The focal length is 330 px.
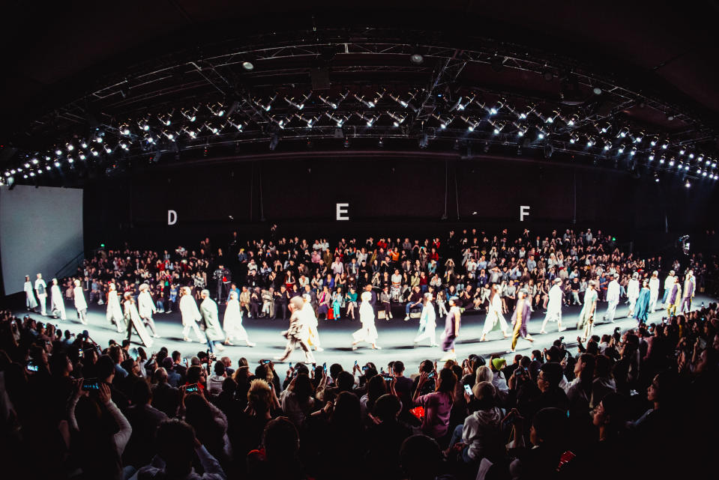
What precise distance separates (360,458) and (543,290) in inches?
456

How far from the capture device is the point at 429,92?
26.6 ft

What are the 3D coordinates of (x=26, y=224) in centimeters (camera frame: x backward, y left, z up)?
(-1486, 1495, 71)

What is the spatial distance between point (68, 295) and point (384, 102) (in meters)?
13.7

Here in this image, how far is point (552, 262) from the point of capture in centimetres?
1301

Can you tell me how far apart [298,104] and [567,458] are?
31.5ft

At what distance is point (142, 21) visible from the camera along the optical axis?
5359mm

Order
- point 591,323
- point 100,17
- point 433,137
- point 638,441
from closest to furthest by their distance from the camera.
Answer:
point 638,441 < point 100,17 < point 591,323 < point 433,137

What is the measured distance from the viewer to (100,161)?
42.3ft

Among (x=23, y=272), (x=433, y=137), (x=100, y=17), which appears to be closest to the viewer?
(x=100, y=17)

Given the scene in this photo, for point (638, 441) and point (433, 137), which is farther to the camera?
point (433, 137)

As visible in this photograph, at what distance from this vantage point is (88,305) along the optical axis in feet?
41.9

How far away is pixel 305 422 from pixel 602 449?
2.01m

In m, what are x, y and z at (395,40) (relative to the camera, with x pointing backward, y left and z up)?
(-5.66, -0.62, 3.43)

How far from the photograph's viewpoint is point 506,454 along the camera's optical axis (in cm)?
246

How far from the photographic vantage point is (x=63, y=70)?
6512mm

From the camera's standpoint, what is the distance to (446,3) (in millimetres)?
5164

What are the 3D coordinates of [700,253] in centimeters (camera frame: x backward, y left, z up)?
(-1673, -1726, -68)

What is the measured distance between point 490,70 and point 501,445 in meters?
8.40

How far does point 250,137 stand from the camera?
40.7ft

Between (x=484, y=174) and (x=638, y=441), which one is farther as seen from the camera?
(x=484, y=174)

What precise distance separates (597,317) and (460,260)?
16.3ft

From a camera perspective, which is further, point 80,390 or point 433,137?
point 433,137
